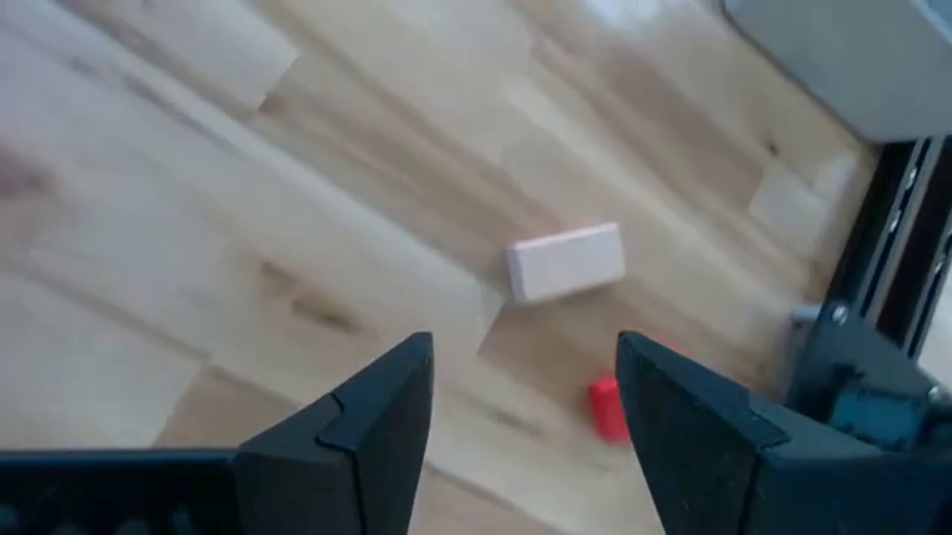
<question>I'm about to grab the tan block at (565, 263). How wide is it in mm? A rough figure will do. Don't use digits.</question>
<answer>Thirty-two millimetres</answer>
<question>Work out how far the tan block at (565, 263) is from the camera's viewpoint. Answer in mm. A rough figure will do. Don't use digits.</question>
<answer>Two hundred fifty millimetres</answer>
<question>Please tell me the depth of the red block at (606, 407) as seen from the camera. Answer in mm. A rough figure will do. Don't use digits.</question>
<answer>Two hundred fifty-seven millimetres</answer>
